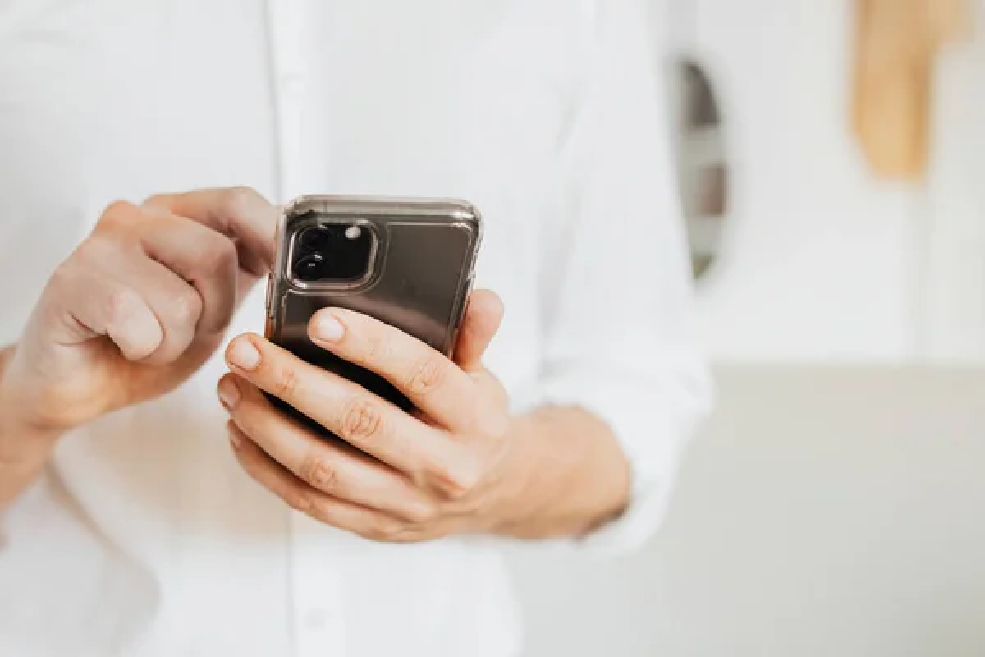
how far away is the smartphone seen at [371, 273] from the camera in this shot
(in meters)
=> About 0.607 meters from the camera.
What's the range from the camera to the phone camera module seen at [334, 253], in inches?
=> It's 23.5 inches away.
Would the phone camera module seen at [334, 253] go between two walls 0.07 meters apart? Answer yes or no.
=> yes
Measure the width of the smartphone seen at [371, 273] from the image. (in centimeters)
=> Maybe 8.7 centimeters.
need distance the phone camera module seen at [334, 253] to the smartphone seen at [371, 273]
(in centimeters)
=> Close to 1.9 centimeters.
